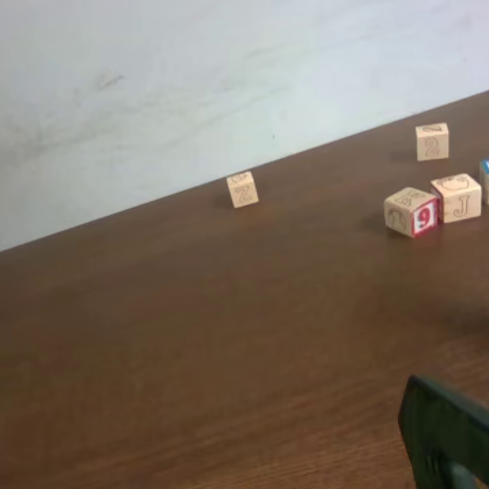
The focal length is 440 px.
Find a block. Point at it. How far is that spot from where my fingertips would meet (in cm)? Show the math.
Where the fingertips would meet: at (183, 401), depth ≈ 9.5 cm
Block: at (455, 189), depth ≈ 36.7 cm
Ahead = object depth - fingertip depth = 36.7 - 9.5 = 27.2 cm
Right of the fingertips ≈ 22.6 cm
Down from the fingertips ≈ -8.0 cm
Straight-line distance = √(ahead² + right² + down²) = √(27.2² + 22.6² + (-8.0)²) = 36.3 cm
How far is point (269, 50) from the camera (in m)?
0.552
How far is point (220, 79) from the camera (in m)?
0.564
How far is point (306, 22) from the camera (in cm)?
53.8
